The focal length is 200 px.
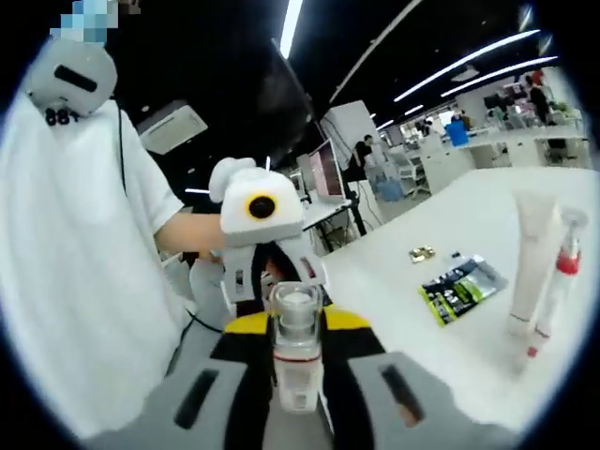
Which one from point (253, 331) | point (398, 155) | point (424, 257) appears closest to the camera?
point (253, 331)

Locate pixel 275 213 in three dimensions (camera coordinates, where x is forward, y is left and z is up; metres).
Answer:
(0.166, 0.020, 0.009)

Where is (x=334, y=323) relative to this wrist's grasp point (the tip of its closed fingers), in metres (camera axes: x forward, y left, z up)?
(-0.038, -0.007, 0.005)

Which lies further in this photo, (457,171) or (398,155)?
(398,155)

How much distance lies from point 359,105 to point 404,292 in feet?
16.998

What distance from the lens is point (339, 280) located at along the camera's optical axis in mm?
484

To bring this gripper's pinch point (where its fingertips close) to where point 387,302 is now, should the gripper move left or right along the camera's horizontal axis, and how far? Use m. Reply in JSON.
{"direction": "right", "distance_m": 0.160}

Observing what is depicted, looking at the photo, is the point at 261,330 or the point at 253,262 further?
the point at 253,262

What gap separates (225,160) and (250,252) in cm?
9.2

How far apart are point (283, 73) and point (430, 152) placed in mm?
2874

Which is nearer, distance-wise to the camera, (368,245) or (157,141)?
(368,245)

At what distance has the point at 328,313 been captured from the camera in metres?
0.098

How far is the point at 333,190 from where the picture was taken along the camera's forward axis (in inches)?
30.45

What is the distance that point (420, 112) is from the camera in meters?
4.038

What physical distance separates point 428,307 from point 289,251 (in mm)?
266

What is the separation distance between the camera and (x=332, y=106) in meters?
4.309

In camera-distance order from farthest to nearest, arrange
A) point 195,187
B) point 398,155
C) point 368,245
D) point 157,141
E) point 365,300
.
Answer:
point 195,187
point 398,155
point 157,141
point 368,245
point 365,300

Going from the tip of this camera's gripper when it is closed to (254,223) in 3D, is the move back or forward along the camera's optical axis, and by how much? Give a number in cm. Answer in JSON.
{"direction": "forward", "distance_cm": 3.9}

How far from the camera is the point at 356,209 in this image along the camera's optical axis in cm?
86.7

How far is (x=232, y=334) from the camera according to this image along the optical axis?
3.16 inches

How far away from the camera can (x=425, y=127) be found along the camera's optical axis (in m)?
3.917

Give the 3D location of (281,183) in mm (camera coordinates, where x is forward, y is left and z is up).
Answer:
(158, 13, 33)

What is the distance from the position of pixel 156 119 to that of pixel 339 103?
13.833 ft

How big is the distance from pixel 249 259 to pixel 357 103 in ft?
17.455

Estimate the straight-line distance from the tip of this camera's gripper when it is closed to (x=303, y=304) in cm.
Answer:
4.2

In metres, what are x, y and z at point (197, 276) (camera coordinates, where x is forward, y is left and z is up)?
(0.689, 0.400, -0.208)

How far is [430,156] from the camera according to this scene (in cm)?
227.9
